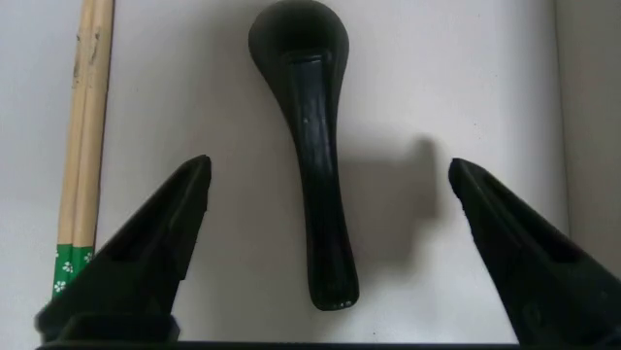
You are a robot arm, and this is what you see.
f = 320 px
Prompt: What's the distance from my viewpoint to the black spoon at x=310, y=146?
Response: 13.9 centimeters

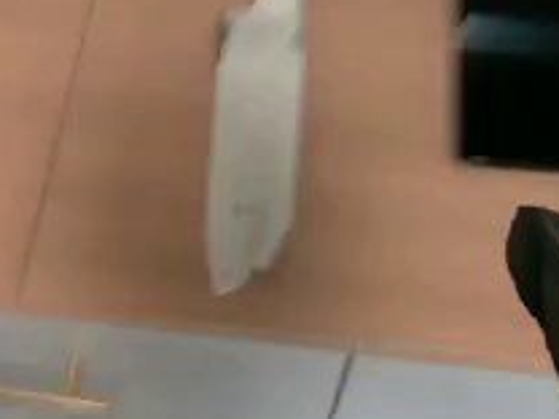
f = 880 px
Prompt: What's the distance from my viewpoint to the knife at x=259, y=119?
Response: 43.1 centimeters

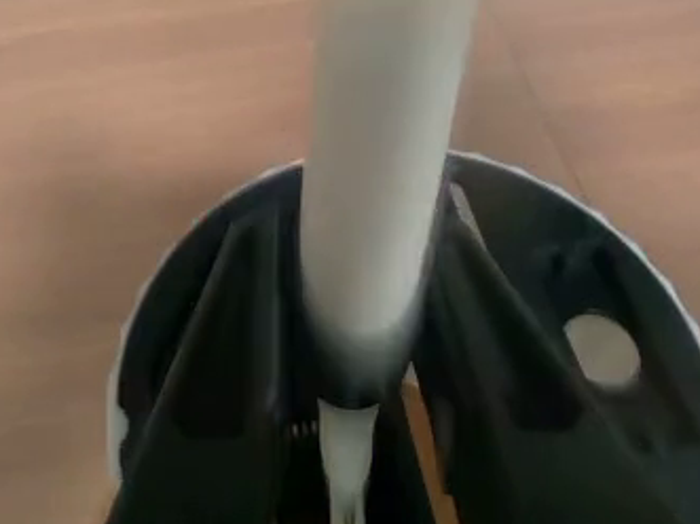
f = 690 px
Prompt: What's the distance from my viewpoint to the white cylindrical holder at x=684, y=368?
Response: 17.6 centimeters

